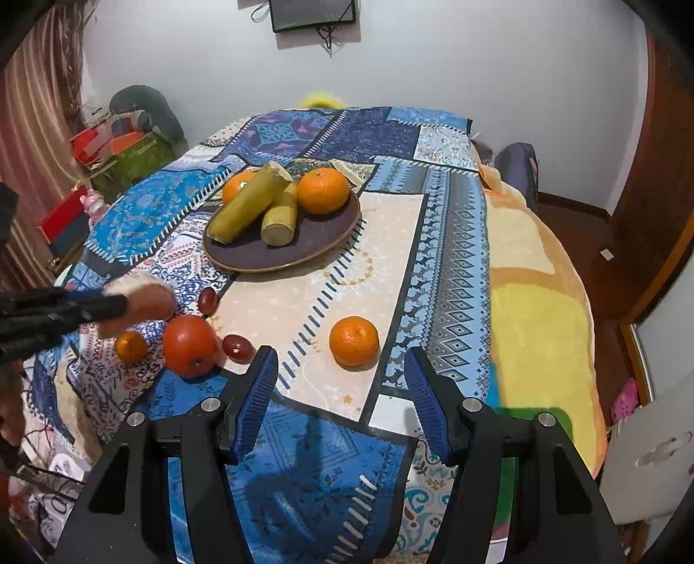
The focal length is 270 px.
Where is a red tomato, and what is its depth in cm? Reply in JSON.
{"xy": [188, 344], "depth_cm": 16.9}
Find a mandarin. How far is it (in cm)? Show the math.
Pixel: (353, 340)
Edges: (328, 343), (379, 343)
Span in the image = 379 - 328 = 51 px
Actual span ≈ 3.7 cm
Distance from the camera = focal length × actual span / span in the image = 270 × 3.7 / 51 = 19.6 cm
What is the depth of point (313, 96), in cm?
111.6
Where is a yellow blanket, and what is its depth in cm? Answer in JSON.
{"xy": [538, 320], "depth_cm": 20.5}
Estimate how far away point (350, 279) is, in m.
0.258
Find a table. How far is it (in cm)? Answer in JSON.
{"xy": [434, 243], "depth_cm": 27.6}
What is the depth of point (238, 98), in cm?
112.3
